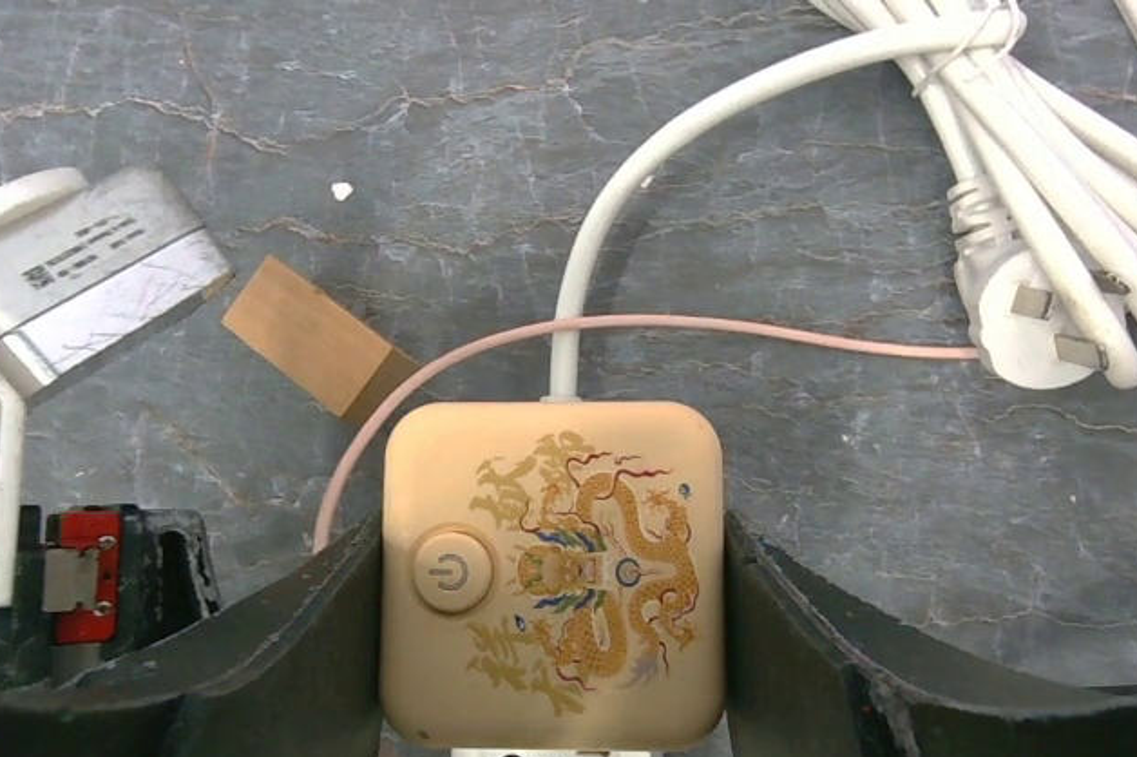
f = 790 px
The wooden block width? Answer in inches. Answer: about 1.0 inches
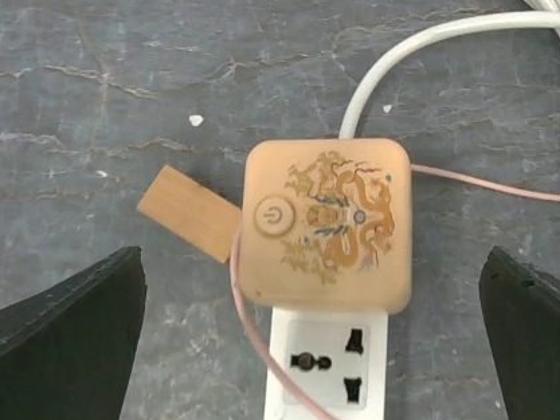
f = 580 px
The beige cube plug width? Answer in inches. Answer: about 2.2 inches
